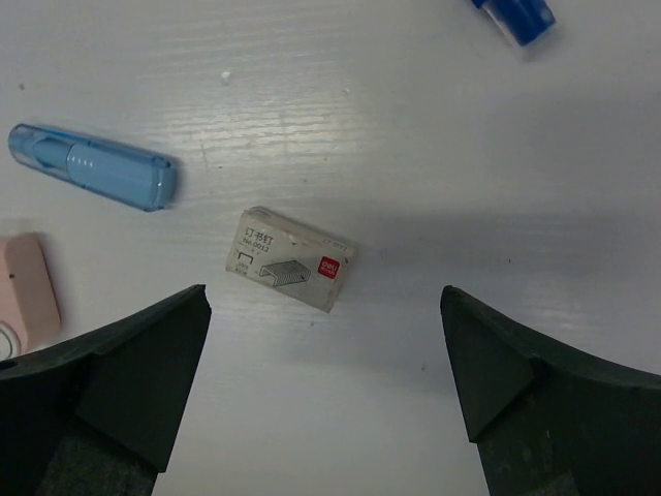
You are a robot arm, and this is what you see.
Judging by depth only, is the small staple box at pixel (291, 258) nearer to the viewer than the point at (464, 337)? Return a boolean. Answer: False
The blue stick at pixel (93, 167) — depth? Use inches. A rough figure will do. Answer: 7 inches
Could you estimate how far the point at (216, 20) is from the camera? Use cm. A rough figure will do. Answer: 18 centimeters
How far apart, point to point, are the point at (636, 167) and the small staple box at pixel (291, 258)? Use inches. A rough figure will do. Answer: 6 inches
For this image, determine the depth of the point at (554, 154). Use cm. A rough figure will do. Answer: 17 centimeters
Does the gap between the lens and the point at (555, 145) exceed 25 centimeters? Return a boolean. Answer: False
